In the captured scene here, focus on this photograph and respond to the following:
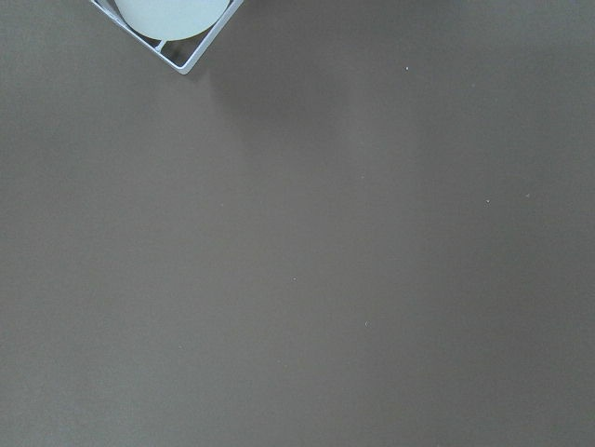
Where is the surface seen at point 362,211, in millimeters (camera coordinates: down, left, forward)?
(-12, -55, 371)

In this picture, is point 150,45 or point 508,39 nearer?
point 150,45

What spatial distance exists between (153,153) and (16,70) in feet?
0.422

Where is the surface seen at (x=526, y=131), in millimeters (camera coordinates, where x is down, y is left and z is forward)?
(-82, -199, 375)

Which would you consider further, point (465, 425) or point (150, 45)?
point (465, 425)

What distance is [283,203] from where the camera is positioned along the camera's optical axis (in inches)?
14.44

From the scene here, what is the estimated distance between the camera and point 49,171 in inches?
13.98

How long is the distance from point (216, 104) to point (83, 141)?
113 mm

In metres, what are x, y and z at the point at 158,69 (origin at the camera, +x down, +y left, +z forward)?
(-0.129, 0.115, 0.356)

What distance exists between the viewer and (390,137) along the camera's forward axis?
369 mm

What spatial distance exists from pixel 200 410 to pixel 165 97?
0.872ft

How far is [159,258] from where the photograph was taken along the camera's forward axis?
0.363 metres

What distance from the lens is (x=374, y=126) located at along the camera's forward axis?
1.207 ft

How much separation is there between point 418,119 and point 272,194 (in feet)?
0.459

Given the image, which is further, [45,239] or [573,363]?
[573,363]

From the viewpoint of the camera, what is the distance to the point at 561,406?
0.389 m

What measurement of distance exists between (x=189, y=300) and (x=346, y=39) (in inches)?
10.09

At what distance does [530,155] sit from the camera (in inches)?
14.82

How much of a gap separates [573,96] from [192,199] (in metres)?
0.341

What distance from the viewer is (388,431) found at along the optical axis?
0.381 m

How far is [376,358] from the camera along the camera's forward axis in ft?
1.238
